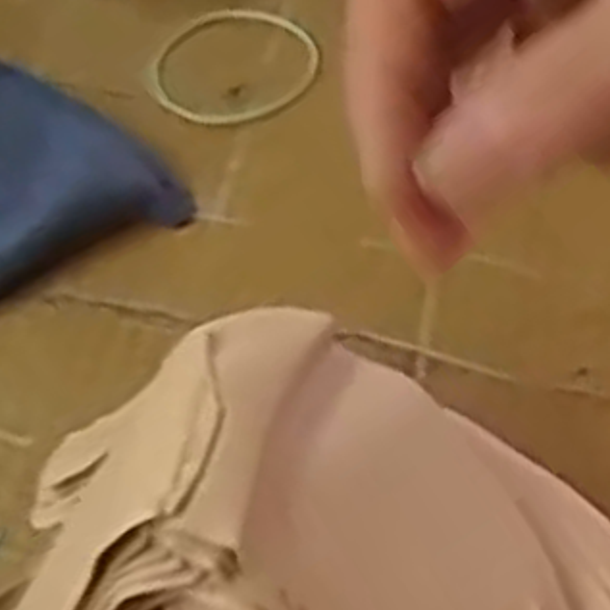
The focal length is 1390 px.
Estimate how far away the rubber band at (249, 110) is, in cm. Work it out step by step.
Edges: (148, 66), (322, 66)
Real size ≈ 5.8 cm
Apparent size = 322 − 148 = 174 px
Distance = focal length × real size ÷ apparent size = 1390 × 5.8 ÷ 174 = 46.3 cm
